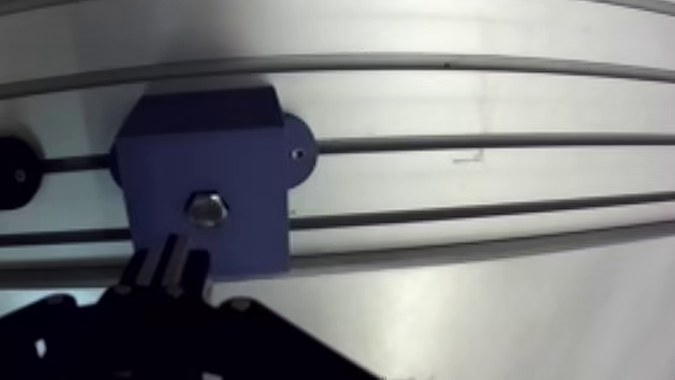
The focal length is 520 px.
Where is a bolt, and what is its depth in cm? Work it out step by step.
Pixel: (208, 210)
Endpoints: (187, 210), (227, 210)
Size in the image = 227 − 187 = 40 px
Actual size ≈ 1.8 cm
Depth = focal length × actual size / size in the image = 520 × 1.8 / 40 = 23.4 cm
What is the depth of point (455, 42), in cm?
27.1
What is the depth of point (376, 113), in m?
0.29
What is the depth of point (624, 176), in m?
0.32
